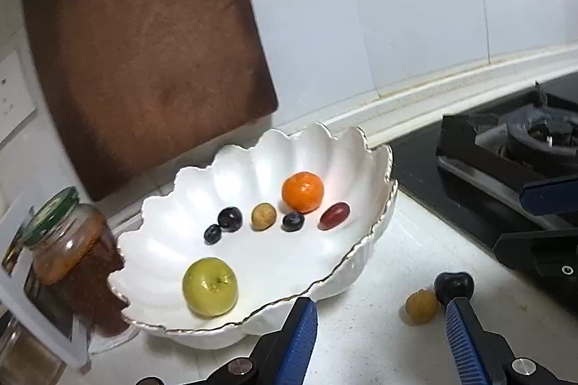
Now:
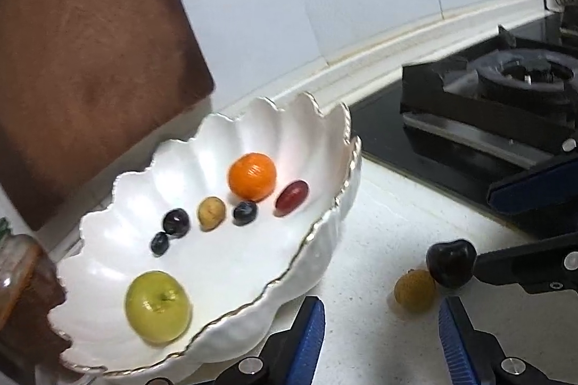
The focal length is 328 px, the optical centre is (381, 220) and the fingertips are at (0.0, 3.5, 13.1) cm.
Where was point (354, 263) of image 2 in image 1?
[378, 278]
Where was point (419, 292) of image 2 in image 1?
[424, 309]
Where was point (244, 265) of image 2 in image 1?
[288, 265]
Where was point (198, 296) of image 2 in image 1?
[245, 284]
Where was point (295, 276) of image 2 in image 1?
[334, 281]
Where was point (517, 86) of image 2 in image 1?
[537, 148]
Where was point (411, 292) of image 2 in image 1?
[418, 307]
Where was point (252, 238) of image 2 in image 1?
[296, 244]
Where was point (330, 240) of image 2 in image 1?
[364, 257]
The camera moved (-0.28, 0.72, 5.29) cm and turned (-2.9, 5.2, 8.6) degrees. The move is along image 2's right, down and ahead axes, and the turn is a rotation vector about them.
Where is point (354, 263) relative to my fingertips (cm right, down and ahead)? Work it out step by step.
Match in image 1: (378, 278)
Lens distortion: small
With the camera's turn undone = (378, 278) rotated by (2.9, -5.2, -8.6) degrees = (356, 263)
Parallax in x = 356 - 354 = 2 px, too small to triangulate
Depth ≈ 21.5 cm
Right of the camera = (x - centre x) × depth / focal length = (354 - 381) × 21.5 / 328 = -1.8 cm
Down from the camera = (y - centre y) × depth / focal length = (263 - 220) × 21.5 / 328 = 2.8 cm
From the fingertips = (right, down, depth) - fingertips = (-1.8, 2.8, 21.5) - (0.0, 3.5, 13.1) = (-1.8, -0.7, 8.4) cm
If I closed now, would that point be between the fingertips? no
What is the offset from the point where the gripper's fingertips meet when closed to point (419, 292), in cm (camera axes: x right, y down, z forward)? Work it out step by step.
Match in image 1: (424, 309)
Lens distortion: too large to triangulate
Depth ≈ 17.2 cm
Right of the camera = (x - centre x) × depth / focal length = (419 - 381) × 17.2 / 328 = 2.0 cm
Down from the camera = (y - centre y) × depth / focal length = (292 - 220) × 17.2 / 328 = 3.8 cm
From the fingertips = (right, down, depth) - fingertips = (2.0, 3.8, 17.2) - (0.0, 3.5, 13.1) = (2.0, 0.3, 4.1) cm
If I closed now, would that point be between the fingertips? no
